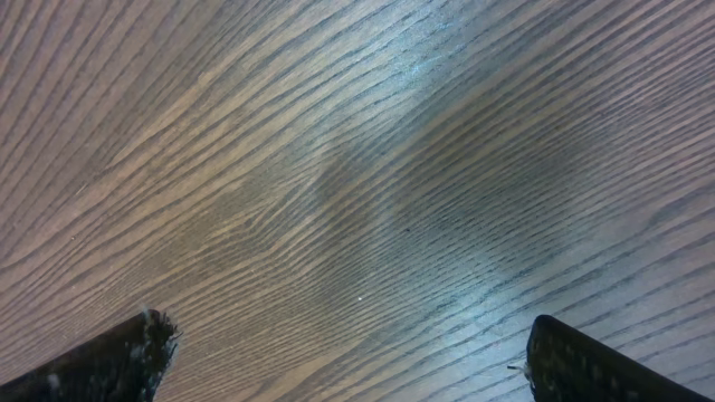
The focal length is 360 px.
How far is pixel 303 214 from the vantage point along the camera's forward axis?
193 millimetres

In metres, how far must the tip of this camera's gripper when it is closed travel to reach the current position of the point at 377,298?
0.104

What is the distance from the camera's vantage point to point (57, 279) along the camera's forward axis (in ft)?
0.822

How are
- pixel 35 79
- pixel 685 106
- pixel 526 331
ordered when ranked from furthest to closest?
pixel 35 79
pixel 526 331
pixel 685 106

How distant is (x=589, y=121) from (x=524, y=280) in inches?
3.08

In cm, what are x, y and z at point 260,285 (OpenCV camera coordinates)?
(-5.5, 5.0, 21.2)

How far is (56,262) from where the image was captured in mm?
246

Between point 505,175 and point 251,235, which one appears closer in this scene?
point 505,175

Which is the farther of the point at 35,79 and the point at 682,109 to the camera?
the point at 35,79

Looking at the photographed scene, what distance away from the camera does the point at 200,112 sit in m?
0.190

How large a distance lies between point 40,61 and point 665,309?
0.347 metres

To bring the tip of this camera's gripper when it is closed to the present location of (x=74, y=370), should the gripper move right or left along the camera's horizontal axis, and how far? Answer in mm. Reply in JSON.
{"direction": "left", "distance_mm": 50}

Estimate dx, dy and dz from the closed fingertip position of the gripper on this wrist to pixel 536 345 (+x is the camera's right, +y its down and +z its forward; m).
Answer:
(0.047, 0.002, -0.003)

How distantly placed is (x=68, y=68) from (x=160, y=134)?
2.54 inches

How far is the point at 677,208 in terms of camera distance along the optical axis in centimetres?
15.2

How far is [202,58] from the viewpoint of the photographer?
0.181 metres

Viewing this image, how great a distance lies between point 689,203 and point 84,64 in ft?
0.993

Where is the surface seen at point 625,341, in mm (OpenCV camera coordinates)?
(130, 68, 172)

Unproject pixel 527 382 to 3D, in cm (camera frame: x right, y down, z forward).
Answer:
(9.2, 9.7, 19.0)

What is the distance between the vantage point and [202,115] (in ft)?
0.623

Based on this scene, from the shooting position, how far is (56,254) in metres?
0.244

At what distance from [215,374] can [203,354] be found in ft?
0.054

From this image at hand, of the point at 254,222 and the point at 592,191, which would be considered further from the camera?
the point at 254,222

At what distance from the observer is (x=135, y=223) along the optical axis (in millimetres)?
220

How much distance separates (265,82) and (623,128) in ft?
0.525

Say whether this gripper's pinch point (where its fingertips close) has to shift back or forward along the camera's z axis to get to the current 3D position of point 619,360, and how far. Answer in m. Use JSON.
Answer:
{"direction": "back", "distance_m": 0.027}

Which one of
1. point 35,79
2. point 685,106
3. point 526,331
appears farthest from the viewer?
point 35,79
